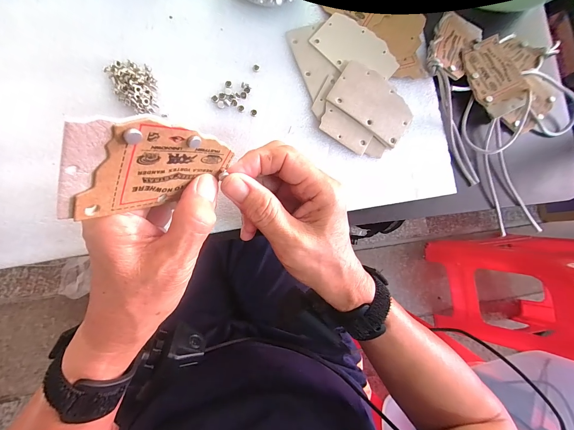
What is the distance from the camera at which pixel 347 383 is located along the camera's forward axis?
0.349 meters

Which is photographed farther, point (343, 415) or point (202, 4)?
point (343, 415)

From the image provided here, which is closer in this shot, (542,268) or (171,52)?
(171,52)

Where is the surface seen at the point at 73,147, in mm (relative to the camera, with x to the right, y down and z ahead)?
(-83, -26, 102)

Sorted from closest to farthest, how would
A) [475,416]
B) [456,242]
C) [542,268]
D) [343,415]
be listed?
[475,416], [343,415], [542,268], [456,242]

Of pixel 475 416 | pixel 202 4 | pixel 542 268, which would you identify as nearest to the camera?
pixel 475 416

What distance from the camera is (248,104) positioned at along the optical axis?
0.821 ft

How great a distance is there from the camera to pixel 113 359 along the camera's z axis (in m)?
0.164

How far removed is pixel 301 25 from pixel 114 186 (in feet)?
0.827

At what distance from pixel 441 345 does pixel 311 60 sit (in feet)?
1.000

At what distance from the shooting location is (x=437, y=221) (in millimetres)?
1146

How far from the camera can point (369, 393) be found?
1.355ft

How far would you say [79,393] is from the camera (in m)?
0.161

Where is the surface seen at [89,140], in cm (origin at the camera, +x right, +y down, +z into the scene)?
(-7.7, -2.9, 10.3)

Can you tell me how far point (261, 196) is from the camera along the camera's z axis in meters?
0.168

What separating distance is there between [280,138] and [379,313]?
0.582 ft

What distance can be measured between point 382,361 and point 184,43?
13.98 inches

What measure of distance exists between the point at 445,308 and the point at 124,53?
1.243 m

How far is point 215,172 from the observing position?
0.548ft

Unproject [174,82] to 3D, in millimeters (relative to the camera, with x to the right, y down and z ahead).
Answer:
(-104, -123, 245)

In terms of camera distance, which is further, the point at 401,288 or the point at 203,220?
the point at 401,288

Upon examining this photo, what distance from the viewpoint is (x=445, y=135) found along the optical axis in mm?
281

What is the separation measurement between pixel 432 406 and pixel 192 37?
1.354ft
